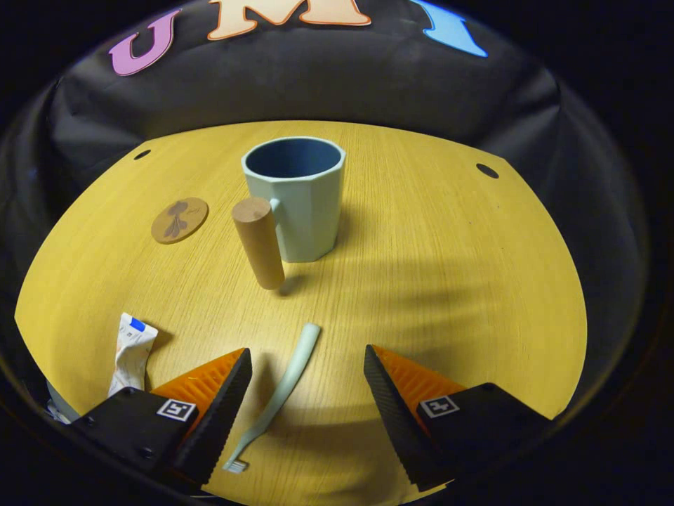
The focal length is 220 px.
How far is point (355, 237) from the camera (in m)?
0.225
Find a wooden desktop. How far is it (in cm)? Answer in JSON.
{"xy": [455, 280], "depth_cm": 18.9}
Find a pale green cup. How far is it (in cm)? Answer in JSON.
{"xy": [300, 197], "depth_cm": 13.9}
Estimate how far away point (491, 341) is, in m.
0.146
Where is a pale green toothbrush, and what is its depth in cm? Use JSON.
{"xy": [279, 391], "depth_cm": 13.4}
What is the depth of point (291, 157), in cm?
18.0
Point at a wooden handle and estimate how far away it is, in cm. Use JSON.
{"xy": [259, 242], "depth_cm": 12.4}
